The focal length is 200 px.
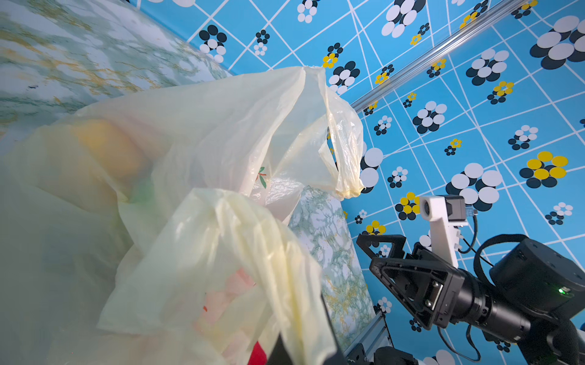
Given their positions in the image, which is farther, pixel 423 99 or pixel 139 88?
pixel 423 99

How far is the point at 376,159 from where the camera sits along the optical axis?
837 mm

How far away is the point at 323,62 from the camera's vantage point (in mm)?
691

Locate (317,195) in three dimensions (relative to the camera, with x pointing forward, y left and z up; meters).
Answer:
(0.708, -0.045, -0.085)

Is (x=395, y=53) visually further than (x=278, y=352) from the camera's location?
Yes

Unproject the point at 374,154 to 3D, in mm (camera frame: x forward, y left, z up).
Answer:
(847, -284, 56)

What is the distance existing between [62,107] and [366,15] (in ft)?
2.235

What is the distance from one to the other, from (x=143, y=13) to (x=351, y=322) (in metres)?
0.868

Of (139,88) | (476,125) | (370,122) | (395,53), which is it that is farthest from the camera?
(370,122)

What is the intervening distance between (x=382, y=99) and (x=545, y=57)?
1.537 ft

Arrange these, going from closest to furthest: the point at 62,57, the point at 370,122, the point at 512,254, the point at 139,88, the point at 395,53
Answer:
the point at 512,254 → the point at 62,57 → the point at 139,88 → the point at 395,53 → the point at 370,122

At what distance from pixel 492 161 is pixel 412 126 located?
0.854ft

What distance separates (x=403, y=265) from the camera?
23.6 cm

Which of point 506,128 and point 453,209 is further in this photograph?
point 506,128

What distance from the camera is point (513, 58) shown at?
25.16 inches

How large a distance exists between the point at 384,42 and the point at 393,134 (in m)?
0.309

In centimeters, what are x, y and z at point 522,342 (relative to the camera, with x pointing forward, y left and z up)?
(25.2, -26.7, -20.2)

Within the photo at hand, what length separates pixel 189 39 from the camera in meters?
0.519

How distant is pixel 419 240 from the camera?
69.7 centimetres

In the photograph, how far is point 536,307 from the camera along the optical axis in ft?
0.740

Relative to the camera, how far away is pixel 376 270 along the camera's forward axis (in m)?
0.242

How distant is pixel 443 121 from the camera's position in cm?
72.3

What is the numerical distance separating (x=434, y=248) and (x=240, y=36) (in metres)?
0.621
